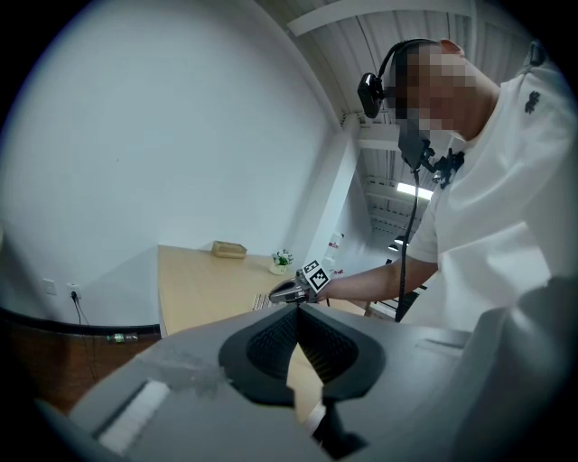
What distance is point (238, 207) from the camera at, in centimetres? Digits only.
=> 97.4
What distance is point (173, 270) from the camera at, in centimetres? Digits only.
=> 49.9
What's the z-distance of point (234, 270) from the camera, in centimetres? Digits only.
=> 77.8
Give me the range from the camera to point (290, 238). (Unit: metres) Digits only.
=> 1.532
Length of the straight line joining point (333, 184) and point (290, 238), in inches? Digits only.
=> 30.4
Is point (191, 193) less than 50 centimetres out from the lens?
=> No.
